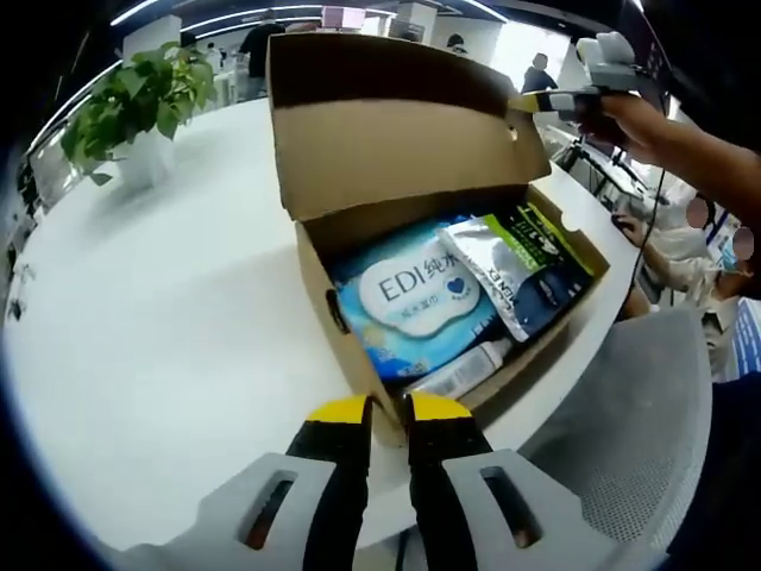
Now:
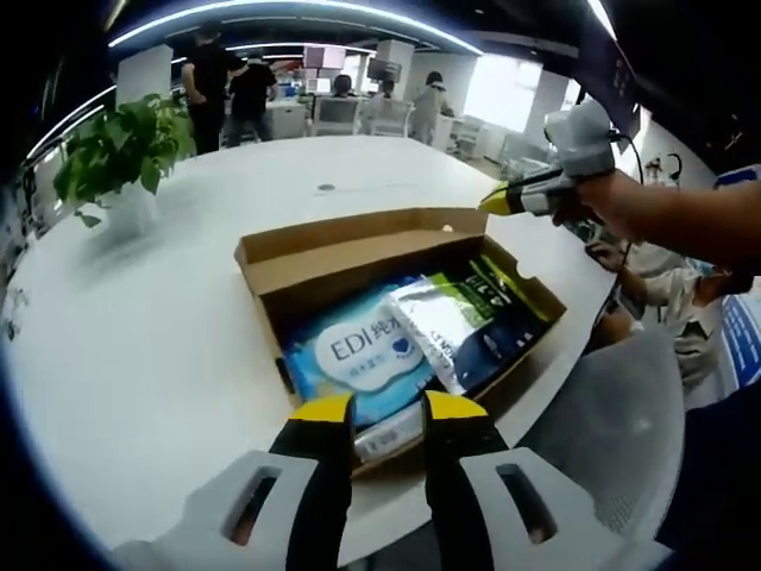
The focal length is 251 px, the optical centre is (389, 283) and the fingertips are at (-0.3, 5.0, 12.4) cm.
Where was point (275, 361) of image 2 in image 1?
[324, 296]
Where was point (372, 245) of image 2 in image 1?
[423, 177]
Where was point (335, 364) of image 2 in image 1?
[384, 305]
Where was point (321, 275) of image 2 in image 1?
[372, 202]
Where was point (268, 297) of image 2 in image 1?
[312, 226]
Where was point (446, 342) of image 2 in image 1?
[505, 283]
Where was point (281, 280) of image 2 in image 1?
[327, 205]
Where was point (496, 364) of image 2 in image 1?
[552, 311]
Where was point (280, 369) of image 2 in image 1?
[330, 304]
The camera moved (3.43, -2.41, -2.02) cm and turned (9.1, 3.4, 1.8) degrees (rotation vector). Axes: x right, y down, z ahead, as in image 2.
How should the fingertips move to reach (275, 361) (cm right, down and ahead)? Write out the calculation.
Same point in image 1: (324, 296)
Lens distortion: too large to triangulate
Estimated depth ≈ 15.3 cm
Right of the camera ≈ -7.8 cm
Down from the camera ≈ 5.3 cm
Offset = (right, down, depth) - fingertips = (-7.8, 5.3, 15.3) - (-0.3, 5.0, 12.4) = (-7.5, 0.3, 2.9) cm
Between the fingers? no
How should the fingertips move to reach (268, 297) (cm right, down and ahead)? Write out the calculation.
Same point in image 1: (312, 226)
Lens distortion: too large to triangulate
Estimated depth ≈ 19.3 cm
Right of the camera ≈ -10.2 cm
Down from the camera ≈ 1.2 cm
Offset = (right, down, depth) - fingertips = (-10.2, 1.2, 19.3) - (-0.3, 5.0, 12.4) = (-9.9, -3.8, 6.9) cm
Between the fingers? no
